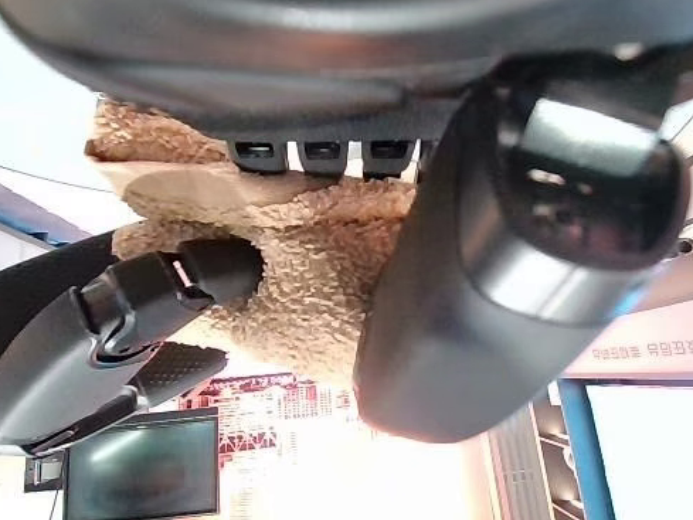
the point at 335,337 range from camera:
14 centimetres.
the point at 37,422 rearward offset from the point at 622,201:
12 centimetres.
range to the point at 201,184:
15 centimetres.
